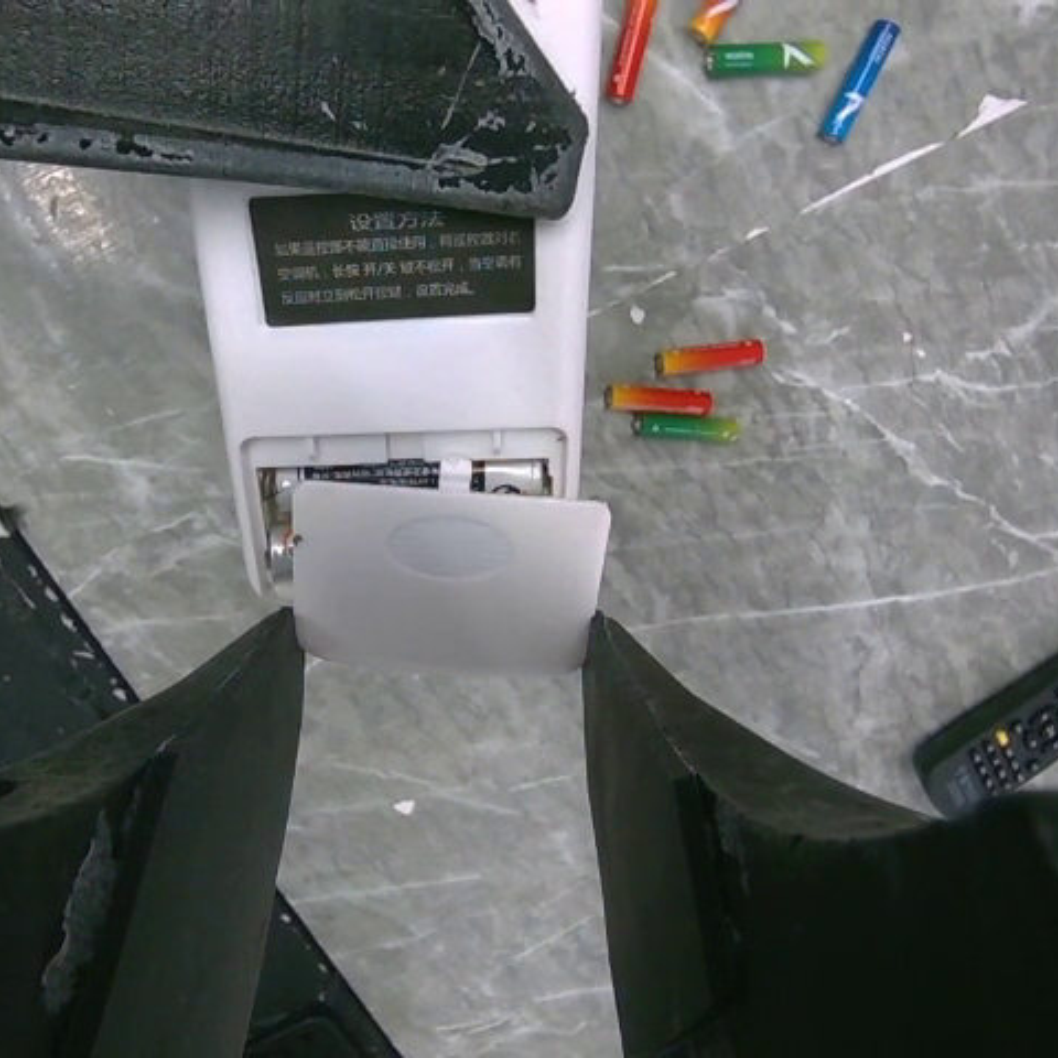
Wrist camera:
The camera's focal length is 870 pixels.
### Tell me how long the battery cover is, end to end. Answer in cm. Answer in JSON.
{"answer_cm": 5.0}

### Guess how far the battery cover is from the lens. Answer in cm. Answer in JSON.
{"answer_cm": 14.1}

### What's the spatial distance between the remote at (990, 750) and the battery cover at (413, 578)? Answer in cm. Answer in JSON.
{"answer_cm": 40.1}

